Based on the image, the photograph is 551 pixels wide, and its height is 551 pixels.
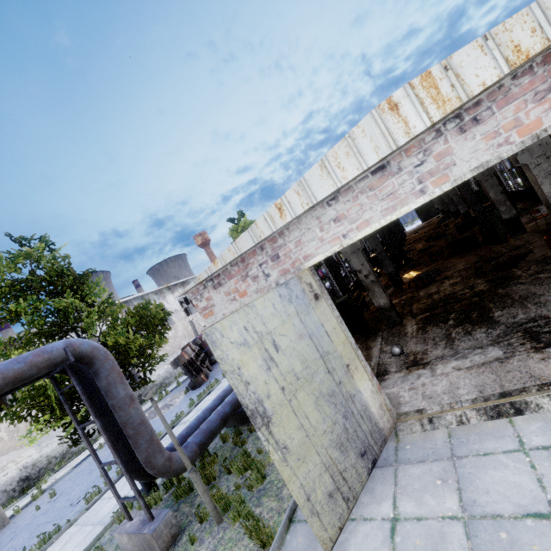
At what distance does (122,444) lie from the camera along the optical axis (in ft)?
24.1

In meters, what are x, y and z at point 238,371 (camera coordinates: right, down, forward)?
(-0.57, 1.48, 4.26)

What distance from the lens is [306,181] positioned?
538cm

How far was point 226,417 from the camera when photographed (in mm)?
8984

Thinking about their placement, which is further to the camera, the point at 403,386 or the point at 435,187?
the point at 403,386

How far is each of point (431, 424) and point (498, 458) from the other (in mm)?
1292

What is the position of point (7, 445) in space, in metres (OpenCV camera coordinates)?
(-17.64, 11.19, 18.12)

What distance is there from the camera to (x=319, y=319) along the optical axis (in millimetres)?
5645

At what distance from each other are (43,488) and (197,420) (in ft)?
51.5

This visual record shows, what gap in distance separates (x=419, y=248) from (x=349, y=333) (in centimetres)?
2236

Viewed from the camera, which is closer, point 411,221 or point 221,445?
point 221,445

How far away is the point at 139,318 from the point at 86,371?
2432 millimetres

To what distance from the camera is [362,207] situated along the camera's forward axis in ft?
17.3

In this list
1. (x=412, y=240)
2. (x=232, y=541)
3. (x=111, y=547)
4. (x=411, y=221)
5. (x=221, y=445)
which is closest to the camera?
(x=232, y=541)

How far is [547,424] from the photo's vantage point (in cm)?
434

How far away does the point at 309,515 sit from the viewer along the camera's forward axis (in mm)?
4137

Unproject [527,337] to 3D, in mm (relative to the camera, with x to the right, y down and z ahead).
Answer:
(5777, 1412, 6320)

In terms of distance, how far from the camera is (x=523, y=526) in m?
3.35

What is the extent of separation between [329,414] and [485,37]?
6.28 m

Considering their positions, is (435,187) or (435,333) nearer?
(435,187)

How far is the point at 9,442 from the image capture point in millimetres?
18234

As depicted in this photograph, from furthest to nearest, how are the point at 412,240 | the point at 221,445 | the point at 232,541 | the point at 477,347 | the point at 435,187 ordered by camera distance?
the point at 412,240
the point at 221,445
the point at 477,347
the point at 232,541
the point at 435,187

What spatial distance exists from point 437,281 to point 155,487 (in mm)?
14107
